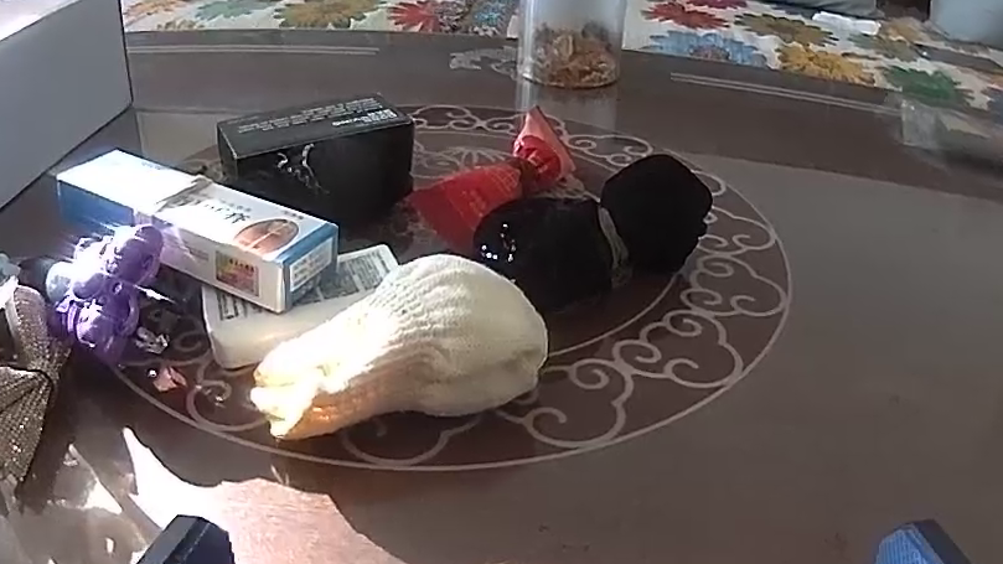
If you read the image row by row starting at the top edge, which of the cream knitted glove or the red packet near (464, 198) comes up first?
The red packet
If this photo were rotated 90 degrees counterclockwise, would the black box near (334, 160) end up nearer the top or bottom?
Bottom
